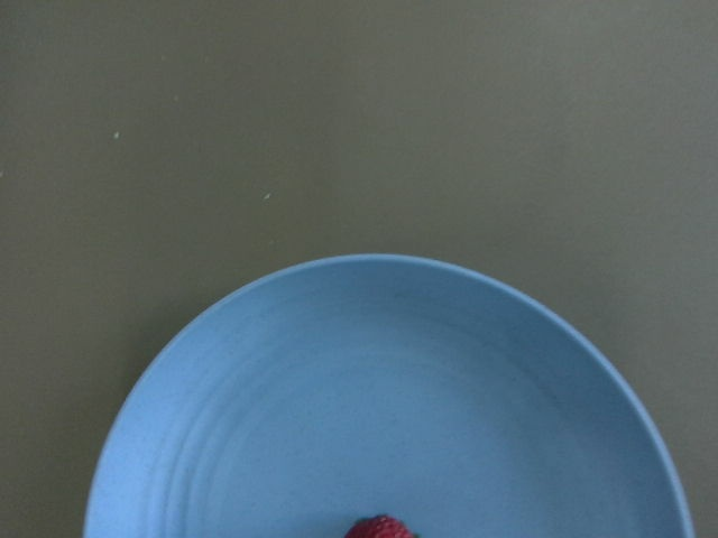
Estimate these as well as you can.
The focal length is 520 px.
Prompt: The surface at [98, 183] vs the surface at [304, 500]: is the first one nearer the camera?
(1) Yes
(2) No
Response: (2) No

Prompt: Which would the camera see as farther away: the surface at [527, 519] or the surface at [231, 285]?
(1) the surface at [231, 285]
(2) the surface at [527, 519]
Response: (1) the surface at [231, 285]

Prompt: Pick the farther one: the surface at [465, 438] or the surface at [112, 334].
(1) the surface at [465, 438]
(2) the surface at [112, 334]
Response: (2) the surface at [112, 334]

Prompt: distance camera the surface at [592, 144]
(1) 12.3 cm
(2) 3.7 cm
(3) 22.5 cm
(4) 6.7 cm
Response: (3) 22.5 cm

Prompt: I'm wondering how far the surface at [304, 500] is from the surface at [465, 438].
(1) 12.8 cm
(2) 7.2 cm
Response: (2) 7.2 cm

